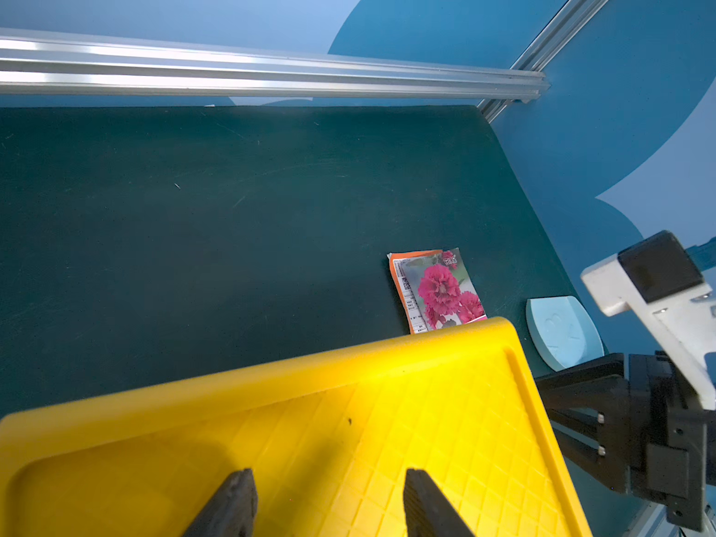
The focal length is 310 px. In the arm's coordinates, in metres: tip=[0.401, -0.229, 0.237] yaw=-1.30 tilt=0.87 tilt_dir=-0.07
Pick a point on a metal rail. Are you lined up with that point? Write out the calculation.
Metal rail: pixel (110, 72)
Going straight down, the gripper lands at: (308, 453)
Error right in the picture ≈ -0.154 m
Error up in the picture ≈ 0.295 m
Picture right, in the arm's axes = (cos(yaw), sin(yaw)) = (cos(-1.30), sin(-1.30)) = (0.267, -0.964)
Picture up, in the arm's axes = (-sin(yaw), cos(yaw)) = (0.964, 0.267)
Move = error right × picture right + error up × picture up = -0.154 × (0.267, -0.964) + 0.295 × (0.964, 0.267) = (0.243, 0.227) m
New position = tip + move = (0.401, -0.229) + (0.243, 0.227) = (0.644, -0.002) m
Length of the move = √(0.243² + 0.227²) = 0.333 m
Lined up (within 0.02 m)? 0.333 ≥ 0.02, so no
